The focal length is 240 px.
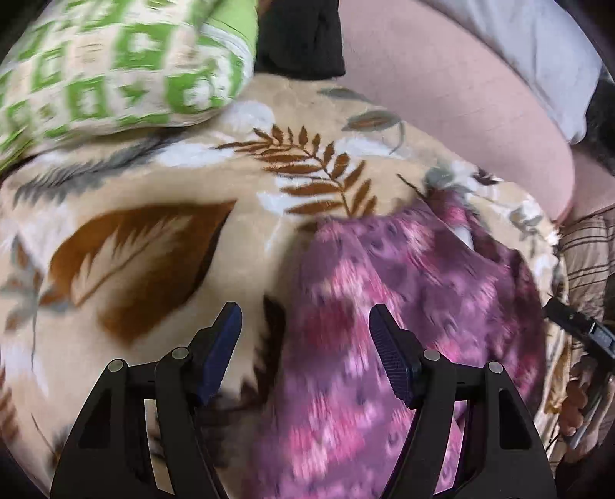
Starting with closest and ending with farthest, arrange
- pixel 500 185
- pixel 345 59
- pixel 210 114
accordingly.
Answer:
pixel 210 114 → pixel 345 59 → pixel 500 185

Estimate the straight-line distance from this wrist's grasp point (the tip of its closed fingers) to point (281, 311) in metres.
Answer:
0.035

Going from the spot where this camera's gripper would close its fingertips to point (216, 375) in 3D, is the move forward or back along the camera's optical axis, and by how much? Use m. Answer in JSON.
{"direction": "back", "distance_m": 0.053}

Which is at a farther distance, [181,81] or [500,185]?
[500,185]

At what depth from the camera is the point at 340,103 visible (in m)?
0.223

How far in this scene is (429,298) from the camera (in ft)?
0.473

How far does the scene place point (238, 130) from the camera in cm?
20.8

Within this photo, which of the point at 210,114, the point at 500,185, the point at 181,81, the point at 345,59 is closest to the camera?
the point at 181,81

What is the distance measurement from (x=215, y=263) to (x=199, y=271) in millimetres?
13

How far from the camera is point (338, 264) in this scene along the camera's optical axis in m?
0.144

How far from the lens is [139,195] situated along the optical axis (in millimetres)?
153

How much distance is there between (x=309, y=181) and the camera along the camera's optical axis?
0.205 metres

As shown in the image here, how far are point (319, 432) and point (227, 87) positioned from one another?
0.242 meters

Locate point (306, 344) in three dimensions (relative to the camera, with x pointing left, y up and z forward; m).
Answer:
(-0.001, -0.051, 0.124)

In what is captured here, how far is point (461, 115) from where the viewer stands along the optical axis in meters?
0.225

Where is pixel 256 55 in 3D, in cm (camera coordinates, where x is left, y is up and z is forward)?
(5.0, 20.5, 18.0)

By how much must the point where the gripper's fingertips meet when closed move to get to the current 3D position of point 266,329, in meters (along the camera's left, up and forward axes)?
(0.026, -0.018, 0.023)

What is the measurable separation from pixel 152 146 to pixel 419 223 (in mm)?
250

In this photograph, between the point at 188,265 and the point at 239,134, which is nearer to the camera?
the point at 188,265

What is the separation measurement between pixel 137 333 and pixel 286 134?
0.222 m

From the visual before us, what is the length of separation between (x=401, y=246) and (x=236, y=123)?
0.194 metres

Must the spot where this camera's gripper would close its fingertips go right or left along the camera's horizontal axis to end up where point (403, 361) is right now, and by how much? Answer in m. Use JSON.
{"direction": "right", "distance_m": 0.035}

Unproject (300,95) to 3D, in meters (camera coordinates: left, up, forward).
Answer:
(0.004, 0.168, 0.216)

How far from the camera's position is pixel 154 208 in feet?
0.508

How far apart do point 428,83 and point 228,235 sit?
28.5cm

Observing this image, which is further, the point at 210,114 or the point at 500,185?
the point at 500,185

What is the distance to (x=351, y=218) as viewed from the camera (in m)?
0.193
